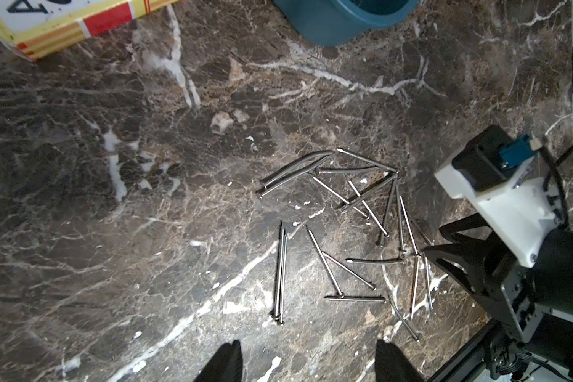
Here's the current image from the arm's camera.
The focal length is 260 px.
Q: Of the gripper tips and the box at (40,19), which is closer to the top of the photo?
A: The box at (40,19).
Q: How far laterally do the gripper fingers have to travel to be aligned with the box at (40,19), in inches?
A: left by 5.1
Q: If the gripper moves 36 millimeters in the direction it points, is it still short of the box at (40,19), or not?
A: Yep.
